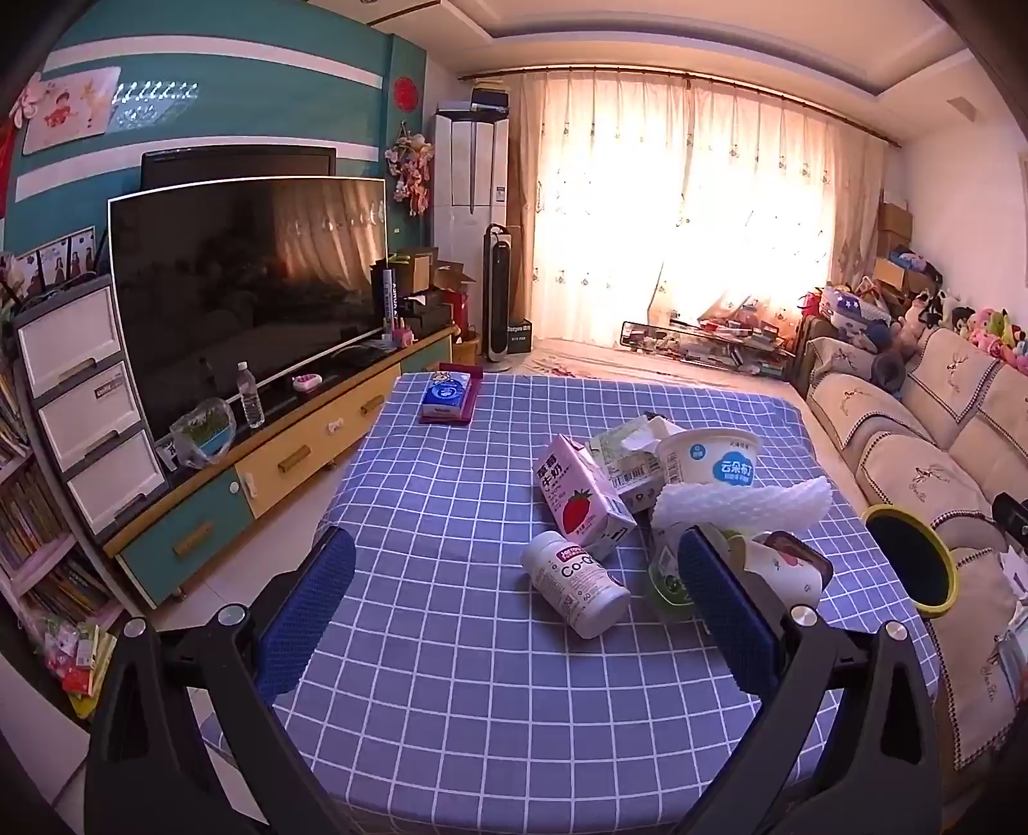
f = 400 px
Horizontally in the photo, is the path from the pink drink carton at (590, 514) to the TV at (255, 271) to the right or to the left?
[a] left [b] right
Answer:
a
So in this shot, is the TV right or left of the blue tissue pack?
[a] left [b] right
Answer:
a
Quick one: the pink drink carton at (590, 514) narrower than 1.4 inches?
[a] No [b] Yes
Answer:
a
If the pink drink carton at (590, 514) were slid to the TV, which way would it move in the image, down or up?
[a] down [b] up
Answer:
b
Does the TV appear to the left or to the right of the bottle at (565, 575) in the frame?
[a] right [b] left
Answer:
b
Considering only the image's vertical axis, to reach the bottle, which way does the TV need to move?
[a] down [b] up
Answer:
a
Does moving the pink drink carton at (590, 514) to where the TV is mean moving it farther from the camera or closer to the camera?
[a] farther [b] closer
Answer:
a
To get to the blue tissue pack, does the bottle need to travel up or down in the frame?
[a] down [b] up
Answer:
b
